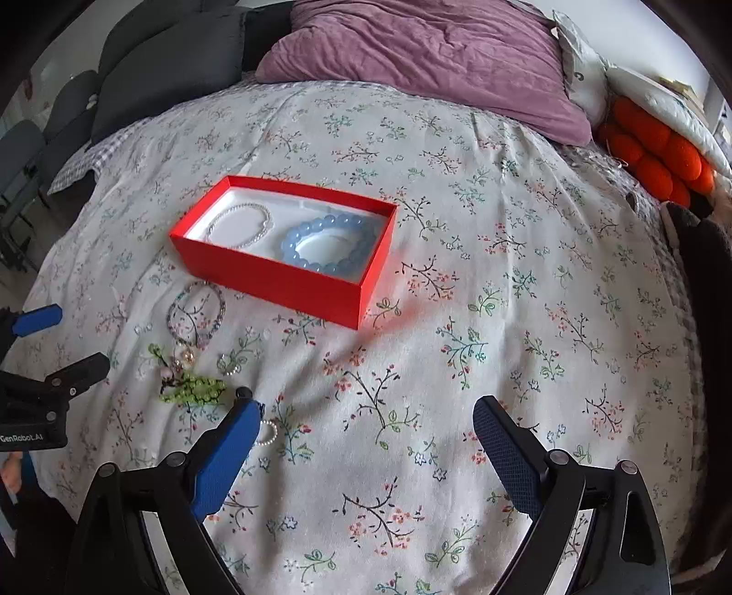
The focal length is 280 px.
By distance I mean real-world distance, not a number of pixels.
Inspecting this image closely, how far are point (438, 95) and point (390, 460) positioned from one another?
64.2 centimetres

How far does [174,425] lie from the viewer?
0.558 ft

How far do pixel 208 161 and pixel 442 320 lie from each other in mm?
398

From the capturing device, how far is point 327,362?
0.202 meters

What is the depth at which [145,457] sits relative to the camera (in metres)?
0.152

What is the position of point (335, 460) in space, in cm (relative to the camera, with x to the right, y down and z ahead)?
(-2.1, 9.1, 16.9)

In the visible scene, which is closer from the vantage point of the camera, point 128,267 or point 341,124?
point 128,267

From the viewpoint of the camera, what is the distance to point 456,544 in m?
0.138

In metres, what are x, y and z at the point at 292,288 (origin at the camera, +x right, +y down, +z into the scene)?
(-0.054, -0.024, 0.198)

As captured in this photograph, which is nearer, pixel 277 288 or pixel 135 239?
pixel 277 288

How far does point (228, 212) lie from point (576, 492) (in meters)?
0.302

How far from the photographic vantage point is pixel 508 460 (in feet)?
0.247

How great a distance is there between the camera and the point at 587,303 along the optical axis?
0.237 meters

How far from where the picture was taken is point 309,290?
0.635 feet

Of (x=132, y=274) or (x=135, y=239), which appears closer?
(x=132, y=274)

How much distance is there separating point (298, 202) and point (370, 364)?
6.12 inches

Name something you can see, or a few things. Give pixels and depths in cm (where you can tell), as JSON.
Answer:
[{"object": "multicolour bead bracelet", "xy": [197, 316]}, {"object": "white bead bracelet", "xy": [240, 224]}, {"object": "purple pillow", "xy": [426, 60]}, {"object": "blue bead bracelet", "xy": [330, 245]}, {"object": "pink charm", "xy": [167, 373], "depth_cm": 19.0}, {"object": "orange knitted cushion", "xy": [659, 156]}]

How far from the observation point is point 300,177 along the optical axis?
29.8 cm
